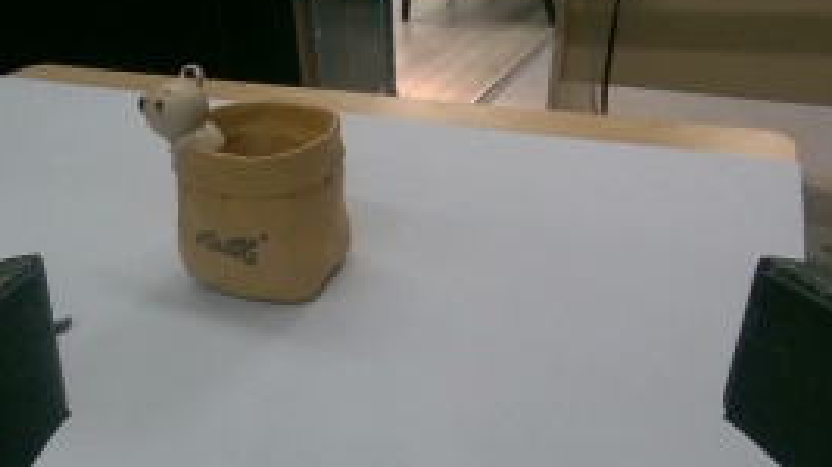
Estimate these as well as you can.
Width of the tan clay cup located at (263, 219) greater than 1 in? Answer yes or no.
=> Yes.
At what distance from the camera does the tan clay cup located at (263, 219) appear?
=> 29.7 cm.
